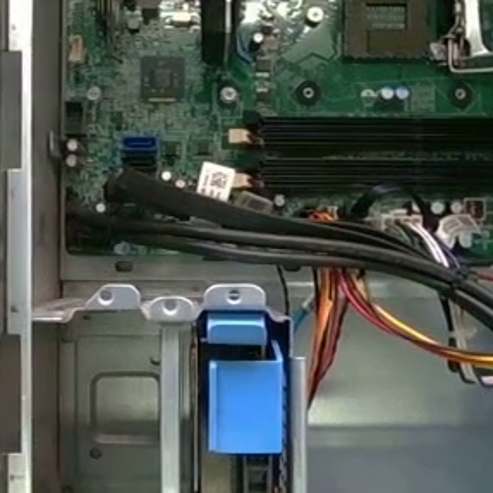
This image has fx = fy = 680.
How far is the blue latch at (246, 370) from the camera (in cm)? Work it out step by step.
True size ≈ 4.0 cm
Edge pixels: (245, 312), (248, 453)
Size in the image = √((248 − 245)² + (453 − 312)²) = 141 px
Depth = focal length × true size / size in the image = 680 × 4.0 / 141 = 19.3 cm
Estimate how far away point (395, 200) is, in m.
0.323
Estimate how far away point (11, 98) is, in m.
0.180
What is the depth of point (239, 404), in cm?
19.1
